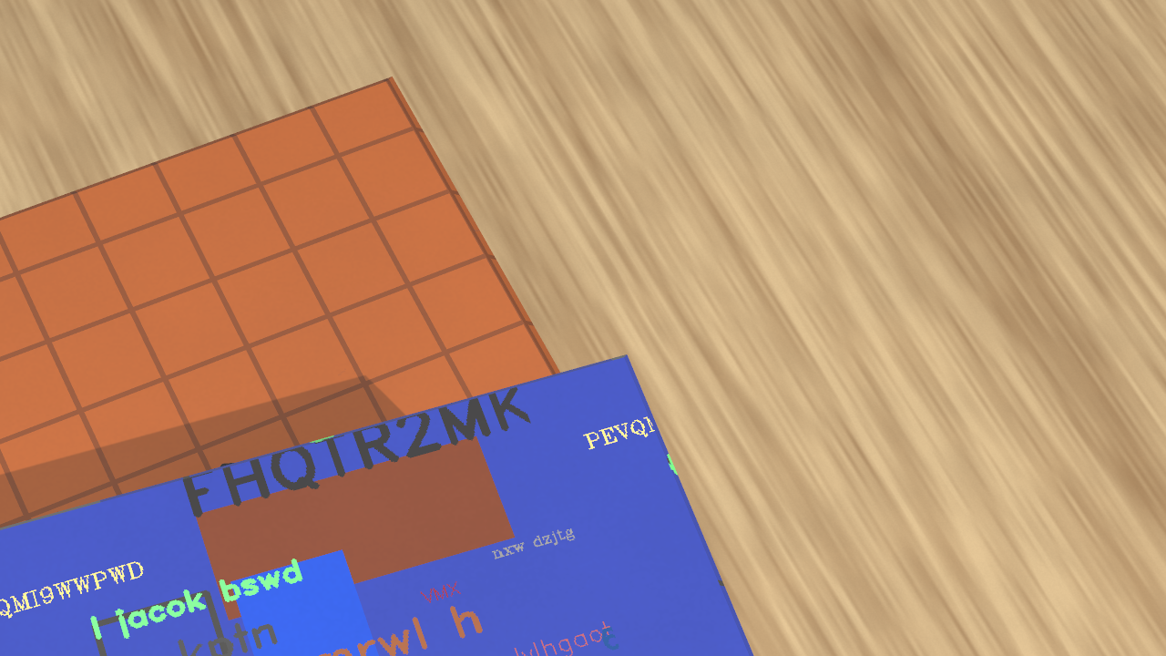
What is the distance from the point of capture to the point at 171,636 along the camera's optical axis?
0.37 m

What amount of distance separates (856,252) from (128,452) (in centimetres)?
84.9

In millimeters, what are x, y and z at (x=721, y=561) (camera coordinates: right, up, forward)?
(60, -101, 1208)

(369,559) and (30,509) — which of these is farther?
(30,509)

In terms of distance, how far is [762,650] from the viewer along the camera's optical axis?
118.7 centimetres

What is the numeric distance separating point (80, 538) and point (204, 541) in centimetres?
1.7

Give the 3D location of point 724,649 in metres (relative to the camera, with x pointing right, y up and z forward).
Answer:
(0.019, -0.043, 0.374)

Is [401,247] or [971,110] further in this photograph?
[971,110]

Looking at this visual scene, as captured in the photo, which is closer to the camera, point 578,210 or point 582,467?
point 582,467

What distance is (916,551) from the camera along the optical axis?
47.87 inches

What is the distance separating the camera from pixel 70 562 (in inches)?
14.79

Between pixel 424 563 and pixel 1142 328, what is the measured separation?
0.95 m

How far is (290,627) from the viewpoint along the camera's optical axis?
1.222 feet

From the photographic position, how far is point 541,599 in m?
0.38

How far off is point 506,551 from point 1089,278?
0.95 m

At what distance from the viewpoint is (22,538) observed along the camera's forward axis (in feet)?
1.24

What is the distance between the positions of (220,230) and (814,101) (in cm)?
86.5

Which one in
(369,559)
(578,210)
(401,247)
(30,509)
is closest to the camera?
(369,559)

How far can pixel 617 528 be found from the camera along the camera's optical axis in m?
0.38

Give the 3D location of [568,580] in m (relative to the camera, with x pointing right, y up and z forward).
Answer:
(-0.002, -0.034, 0.378)

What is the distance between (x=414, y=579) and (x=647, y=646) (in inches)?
1.29

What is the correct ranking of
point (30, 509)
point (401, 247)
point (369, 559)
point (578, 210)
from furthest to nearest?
1. point (578, 210)
2. point (401, 247)
3. point (30, 509)
4. point (369, 559)

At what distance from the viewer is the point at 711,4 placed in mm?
1372
